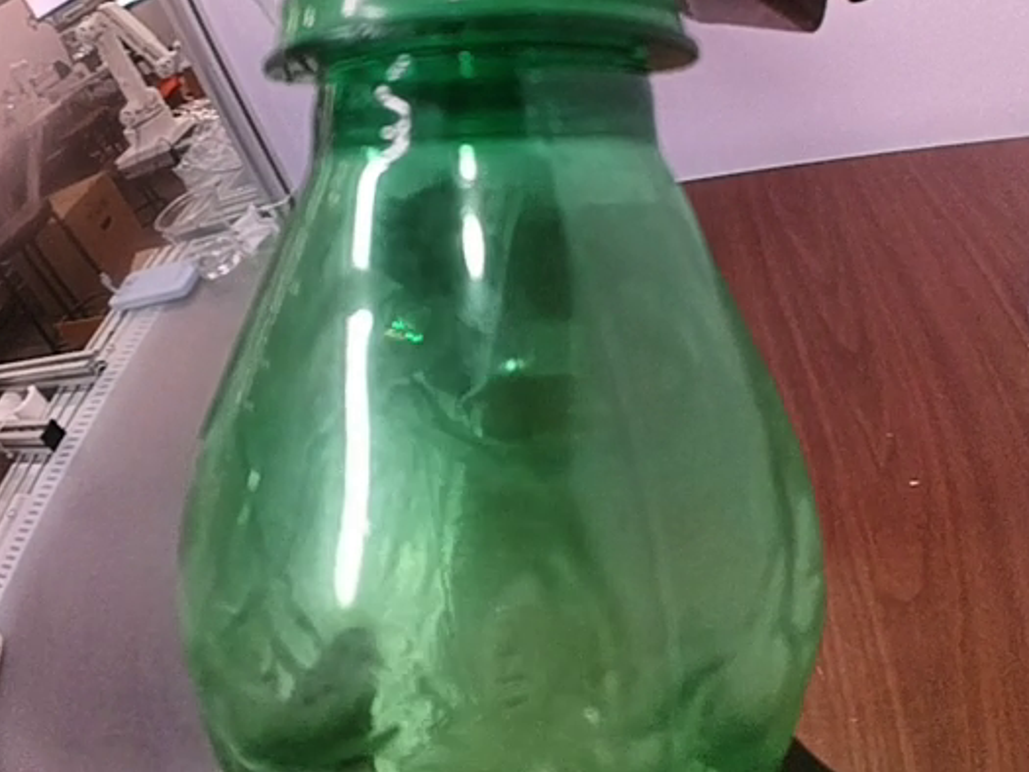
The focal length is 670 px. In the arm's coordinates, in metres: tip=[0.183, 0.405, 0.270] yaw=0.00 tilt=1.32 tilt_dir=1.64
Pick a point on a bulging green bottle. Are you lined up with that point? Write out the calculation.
Bulging green bottle: at (504, 530)
Where the gripper would land if lowered straight down: (522, 665)
Error right in the image ≈ 0.013 m (as if seen from straight overhead; perspective puts the point's pixel left of the landing spot)
Error up in the image ≈ -0.010 m (as if seen from straight overhead; perspective puts the point's pixel above the landing spot)
Image right, in the arm's axes = (cos(yaw), sin(yaw)) = (cos(0.00), sin(0.00)) = (1.000, 0.000)
Image up, in the arm's axes = (-sin(yaw), cos(yaw)) = (0.000, 1.000)
Move = error right × image right + error up × image up = 0.013 × (1.000, 0.000) + (-0.010) × (0.000, 1.000) = (0.013, -0.010) m
New position = tip + move = (0.183, 0.405) + (0.013, -0.010) = (0.196, 0.395) m
Length of the move = √(0.013² + (-0.010)²) = 0.016 m
Lined up (within 0.02 m)? 0.016 < 0.02, so yes
